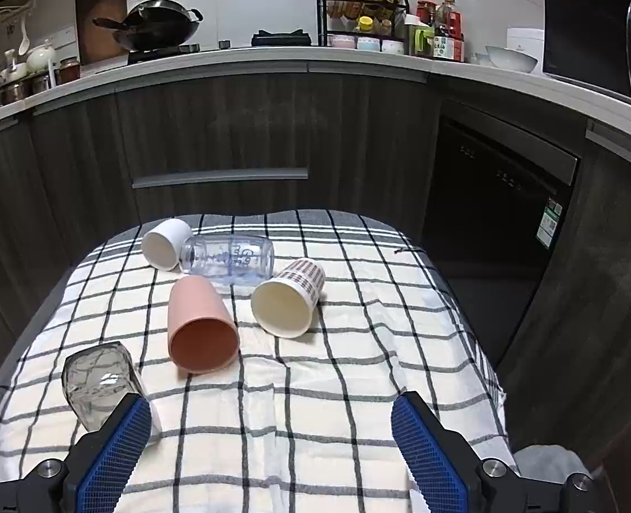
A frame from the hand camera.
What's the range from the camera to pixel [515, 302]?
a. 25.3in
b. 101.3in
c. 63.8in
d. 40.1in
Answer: a
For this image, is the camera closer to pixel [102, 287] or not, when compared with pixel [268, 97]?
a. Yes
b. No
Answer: a
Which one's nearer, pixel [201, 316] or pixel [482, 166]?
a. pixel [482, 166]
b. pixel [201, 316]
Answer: b
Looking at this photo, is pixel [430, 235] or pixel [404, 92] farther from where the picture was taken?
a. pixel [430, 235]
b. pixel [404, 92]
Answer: a
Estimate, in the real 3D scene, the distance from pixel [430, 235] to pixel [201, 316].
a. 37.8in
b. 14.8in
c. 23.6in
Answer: a
